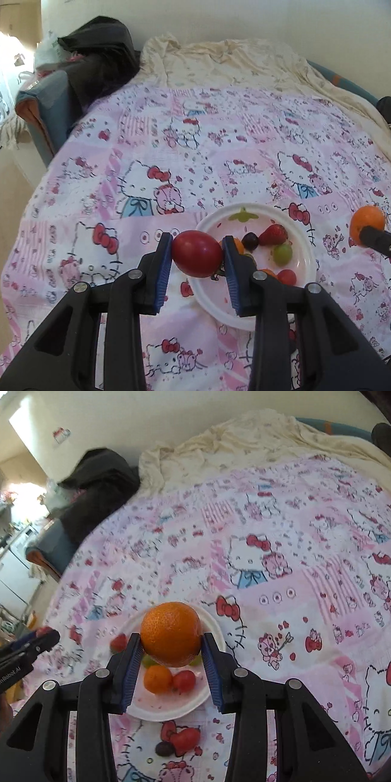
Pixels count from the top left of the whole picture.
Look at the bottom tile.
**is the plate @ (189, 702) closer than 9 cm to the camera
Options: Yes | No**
No

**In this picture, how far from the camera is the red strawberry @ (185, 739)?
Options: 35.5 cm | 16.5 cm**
16.5 cm

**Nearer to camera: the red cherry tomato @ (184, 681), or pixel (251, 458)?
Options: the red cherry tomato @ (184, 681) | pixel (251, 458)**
the red cherry tomato @ (184, 681)

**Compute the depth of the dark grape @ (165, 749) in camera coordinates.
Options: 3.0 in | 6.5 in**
6.5 in

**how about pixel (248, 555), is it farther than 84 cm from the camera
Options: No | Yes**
No

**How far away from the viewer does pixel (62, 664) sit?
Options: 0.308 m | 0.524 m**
0.308 m

